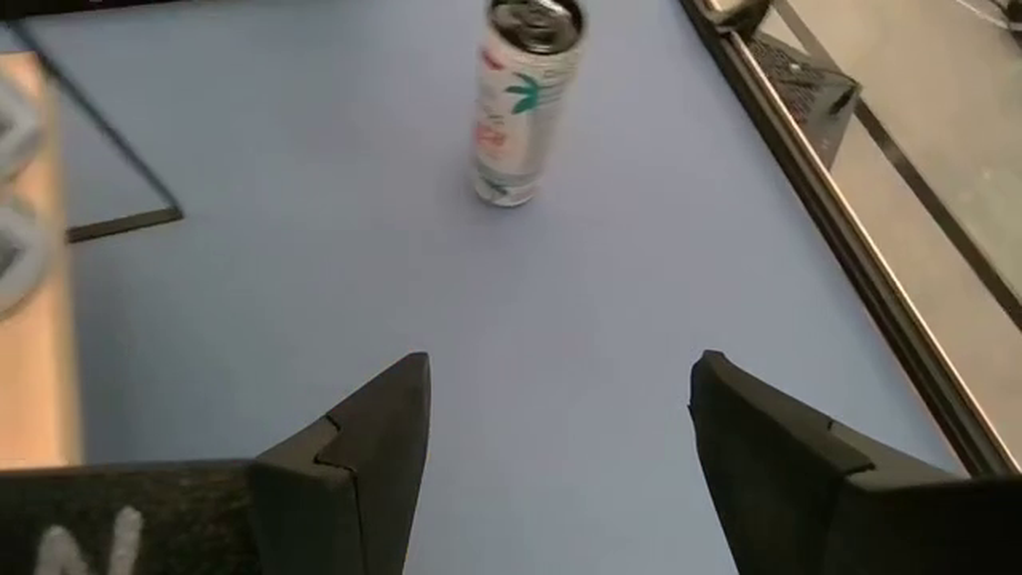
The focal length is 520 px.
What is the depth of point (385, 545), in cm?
7.6
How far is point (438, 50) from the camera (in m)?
0.491
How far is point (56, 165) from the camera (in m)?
0.227
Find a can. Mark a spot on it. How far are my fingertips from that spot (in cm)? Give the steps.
Where the fingertips would meet: pixel (567, 379), depth ~ 10.9 cm
Can: pixel (519, 98), depth ~ 30.4 cm
Forward = object depth - fingertip depth = 30.4 - 10.9 = 19.5 cm
Right of the fingertips ~ -0.9 cm
Down from the fingertips ~ -13.2 cm
Total distance = sqrt(forward**2 + right**2 + down**2) = sqrt(19.5**2 + (-0.9)**2 + (-13.2)**2) = 23.6 cm
